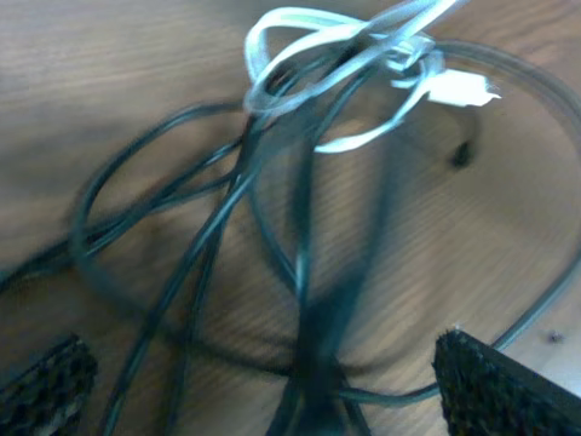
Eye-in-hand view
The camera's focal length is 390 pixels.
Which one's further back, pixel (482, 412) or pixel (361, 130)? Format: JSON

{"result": "pixel (361, 130)"}

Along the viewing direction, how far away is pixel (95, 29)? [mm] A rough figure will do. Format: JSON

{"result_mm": 207}

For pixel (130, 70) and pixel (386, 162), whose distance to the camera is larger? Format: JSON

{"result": "pixel (386, 162)"}

